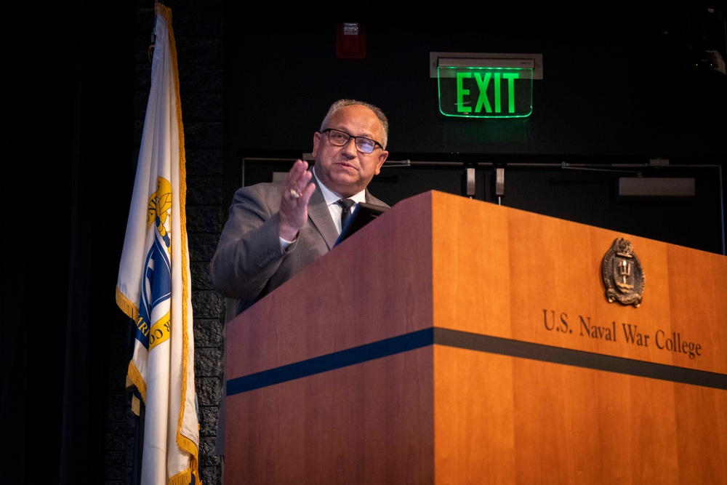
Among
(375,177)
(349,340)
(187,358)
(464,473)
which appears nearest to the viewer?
(464,473)

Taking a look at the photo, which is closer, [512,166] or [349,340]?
[349,340]

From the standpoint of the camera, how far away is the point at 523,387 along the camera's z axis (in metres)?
1.42

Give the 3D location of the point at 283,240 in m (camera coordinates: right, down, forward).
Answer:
(-0.17, 0.00, 1.92)

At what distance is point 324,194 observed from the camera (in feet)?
8.49

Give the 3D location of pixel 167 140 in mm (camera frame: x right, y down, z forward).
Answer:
(-800, -415, 3621)

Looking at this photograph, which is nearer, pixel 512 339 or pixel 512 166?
pixel 512 339

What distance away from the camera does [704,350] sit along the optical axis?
1708 mm

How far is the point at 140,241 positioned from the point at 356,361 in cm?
214

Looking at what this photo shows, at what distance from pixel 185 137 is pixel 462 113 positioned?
1322mm

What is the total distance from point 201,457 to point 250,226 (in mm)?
1719

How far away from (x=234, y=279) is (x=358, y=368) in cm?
62

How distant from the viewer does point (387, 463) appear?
1.43 m

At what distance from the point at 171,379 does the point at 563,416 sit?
2207 millimetres

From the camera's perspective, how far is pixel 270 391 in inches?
72.9

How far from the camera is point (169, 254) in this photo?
3496 millimetres

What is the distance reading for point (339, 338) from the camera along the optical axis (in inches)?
63.0

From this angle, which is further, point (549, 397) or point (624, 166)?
point (624, 166)

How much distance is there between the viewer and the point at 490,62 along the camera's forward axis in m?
4.30

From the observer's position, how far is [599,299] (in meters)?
1.56

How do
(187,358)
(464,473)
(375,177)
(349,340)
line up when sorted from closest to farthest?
(464,473), (349,340), (187,358), (375,177)

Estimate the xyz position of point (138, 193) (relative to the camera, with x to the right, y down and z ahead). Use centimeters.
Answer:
(-90, -19, 355)

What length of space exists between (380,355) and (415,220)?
0.77ft
